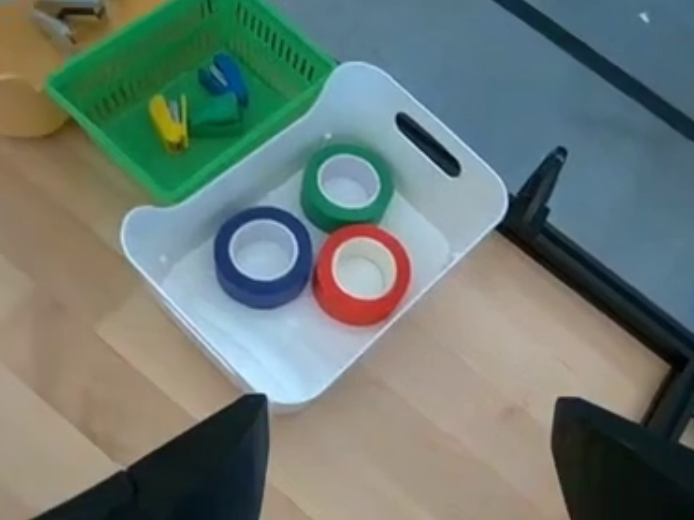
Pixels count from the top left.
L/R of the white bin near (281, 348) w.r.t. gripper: Left.
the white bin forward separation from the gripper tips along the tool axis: 25.8 centimeters.
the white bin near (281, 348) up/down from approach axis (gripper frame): Down: 9.7 centimeters.
